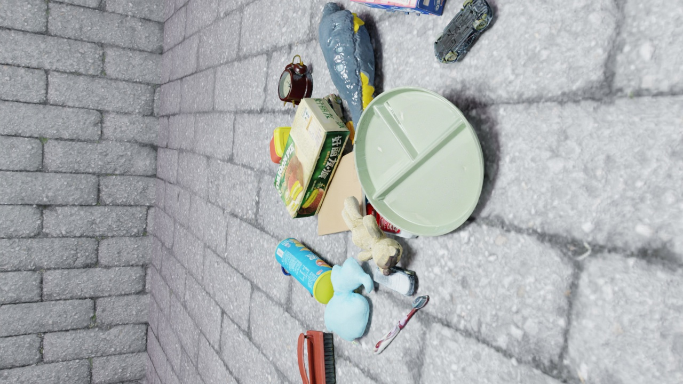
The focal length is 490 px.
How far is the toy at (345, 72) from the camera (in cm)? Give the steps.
Endpoints: (329, 2), (364, 108)
Real size ~ 21.4 cm
Apparent size = sqrt((364 - 329)**2 + (108 - 2)**2) = 112 px
Distance from the camera = focal length * real size / apparent size = 490 * 21.4 / 112 = 93.6 cm
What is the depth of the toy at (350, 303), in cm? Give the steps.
Endpoints: (355, 259), (342, 338)
Real size ~ 15.2 cm
Apparent size = sqrt((355 - 342)**2 + (338 - 259)**2) = 80 px
Distance from the camera = focal length * real size / apparent size = 490 * 15.2 / 80 = 93.1 cm
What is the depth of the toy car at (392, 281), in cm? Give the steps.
Endpoints: (371, 271), (416, 285)
Real size ~ 7.9 cm
Apparent size = sqrt((416 - 371)**2 + (285 - 271)**2) = 47 px
Distance from the camera = focal length * real size / apparent size = 490 * 7.9 / 47 = 82.4 cm
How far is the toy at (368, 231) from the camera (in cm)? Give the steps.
Endpoints: (343, 202), (399, 261)
Real size ~ 13.8 cm
Apparent size = sqrt((399 - 343)**2 + (261 - 202)**2) = 81 px
Distance from the camera = focal length * real size / apparent size = 490 * 13.8 / 81 = 83.5 cm
